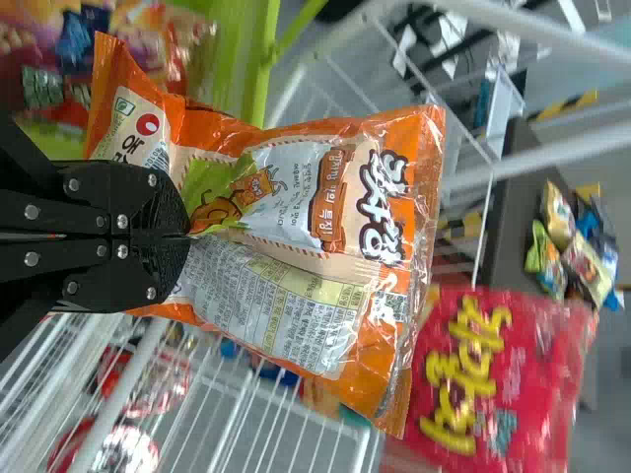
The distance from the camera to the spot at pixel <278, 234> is 0.167 m.
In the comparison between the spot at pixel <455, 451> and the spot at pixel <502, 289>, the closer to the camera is the spot at pixel <455, 451>.
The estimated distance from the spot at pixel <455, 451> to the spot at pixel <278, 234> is 0.234 m.
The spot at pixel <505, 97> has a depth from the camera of 1.937 m.
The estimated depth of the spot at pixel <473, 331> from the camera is 0.319 m.
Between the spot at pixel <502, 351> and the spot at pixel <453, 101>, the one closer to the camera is the spot at pixel <502, 351>.
